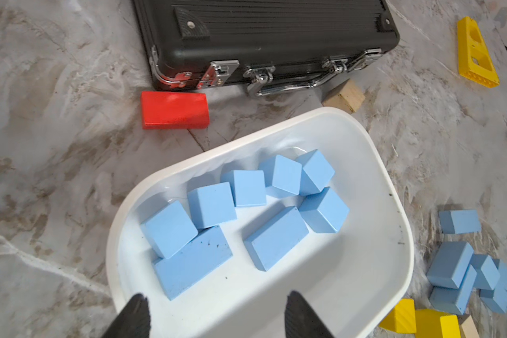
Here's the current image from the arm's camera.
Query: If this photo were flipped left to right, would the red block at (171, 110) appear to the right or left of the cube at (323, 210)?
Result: right
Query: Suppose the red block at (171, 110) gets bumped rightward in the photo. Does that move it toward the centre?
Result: yes
